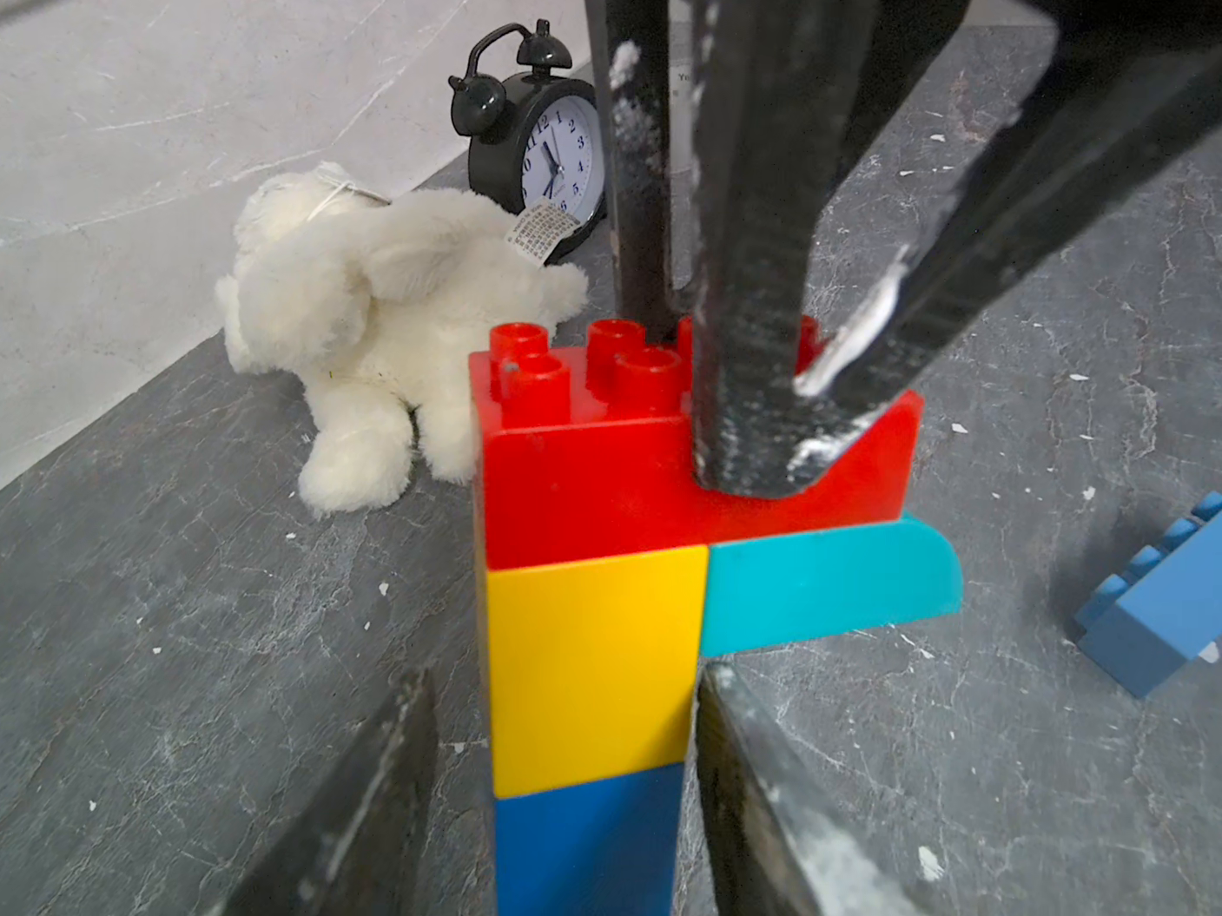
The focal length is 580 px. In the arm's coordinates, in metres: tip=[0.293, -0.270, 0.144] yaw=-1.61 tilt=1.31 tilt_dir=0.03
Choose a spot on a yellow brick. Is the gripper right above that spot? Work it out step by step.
Yellow brick: at (589, 662)
Going straight down, the gripper lands at: (564, 705)
Gap right in the image ≈ 0.008 m
Gap up in the image ≈ -0.002 m
Image right, in the arm's axes = (cos(yaw), sin(yaw)) = (cos(-1.61), sin(-1.61)) = (-0.039, -0.999)
Image up, in the arm's axes = (-sin(yaw), cos(yaw)) = (0.999, -0.039)
Move = gap right × image right + gap up × image up = 0.008 × (-0.039, -0.999) + (-0.002) × (0.999, -0.039) = (-0.002, -0.008) m
Goal = tip + move = (0.293, -0.270) + (-0.002, -0.008) = (0.291, -0.278) m
Distance to move = √((-0.002)² + (-0.008)²) = 0.008 m
Lined up (within 0.02 m)? 0.008 < 0.02, so yes
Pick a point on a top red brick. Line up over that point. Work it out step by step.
Top red brick: at (589, 475)
Going straight down, the gripper lands at: (564, 705)
Gap right in the image ≈ 0.014 m
Gap up in the image ≈ 0.010 m
Image right, in the arm's axes = (cos(yaw), sin(yaw)) = (cos(-1.61), sin(-1.61)) = (-0.039, -0.999)
Image up, in the arm's axes = (-sin(yaw), cos(yaw)) = (0.999, -0.039)
Move = gap right × image right + gap up × image up = 0.014 × (-0.039, -0.999) + 0.010 × (0.999, -0.039) = (0.009, -0.014) m
Goal = tip + move = (0.293, -0.270) + (0.009, -0.014) = (0.302, -0.284) m
Distance to move = √(0.009² + (-0.014)²) = 0.017 m
Lined up before the move (within 0.02 m)? 0.017 < 0.02, so yes
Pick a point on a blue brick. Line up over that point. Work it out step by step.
Blue brick: at (589, 844)
Going straight down, the gripper lands at: (564, 705)
Gap right in the image ≈ 0.001 m
Gap up in the image ≈ -0.016 m
Image right, in the arm's axes = (cos(yaw), sin(yaw)) = (cos(-1.61), sin(-1.61)) = (-0.039, -0.999)
Image up, in the arm's axes = (-sin(yaw), cos(yaw)) = (0.999, -0.039)
Move = gap right × image right + gap up × image up = 0.001 × (-0.039, -0.999) + (-0.016) × (0.999, -0.039) = (-0.016, 0.000) m
Goal = tip + move = (0.293, -0.270) + (-0.016, 0.000) = (0.277, -0.270) m
Distance to move = √((-0.016)² + 0.000²) = 0.016 m
Lined up before the move (within 0.02 m)? 0.016 < 0.02, so yes
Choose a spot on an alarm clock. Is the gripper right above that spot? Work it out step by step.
Alarm clock: at (537, 141)
Going straight down, the gripper lands at: (564, 705)
Gap right in the image ≈ -0.025 m
Gap up in the image ≈ 0.325 m
Image right, in the arm's axes = (cos(yaw), sin(yaw)) = (cos(-1.61), sin(-1.61)) = (-0.039, -0.999)
Image up, in the arm's axes = (-sin(yaw), cos(yaw)) = (0.999, -0.039)
Move = gap right × image right + gap up × image up = -0.025 × (-0.039, -0.999) + 0.325 × (0.999, -0.039) = (0.326, 0.012) m
Goal = tip + move = (0.293, -0.270) + (0.326, 0.012) = (0.619, -0.258) m
Distance to move = √(0.326² + 0.012²) = 0.326 m
Lined up (within 0.02 m)? 0.326 ≥ 0.02, so no
